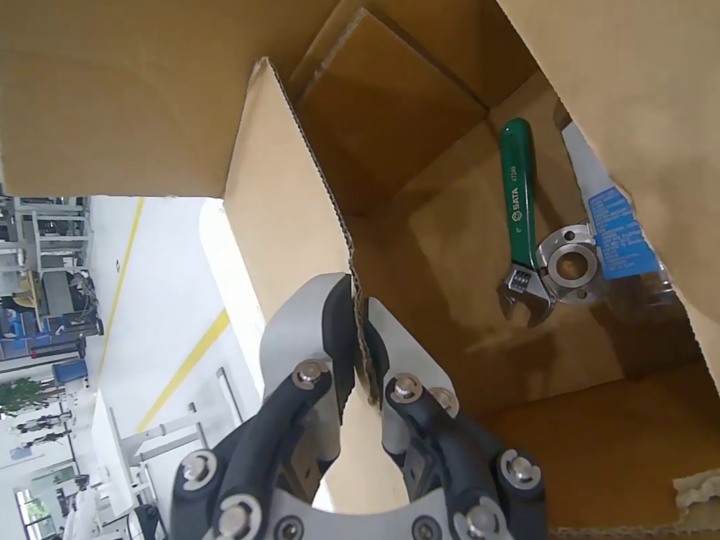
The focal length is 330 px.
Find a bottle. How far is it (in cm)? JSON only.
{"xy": [641, 291], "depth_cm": 20.5}
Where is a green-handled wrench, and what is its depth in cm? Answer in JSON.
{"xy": [524, 286], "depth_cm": 25.2}
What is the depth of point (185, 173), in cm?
17.9
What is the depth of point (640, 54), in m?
0.103
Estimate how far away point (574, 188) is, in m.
0.222
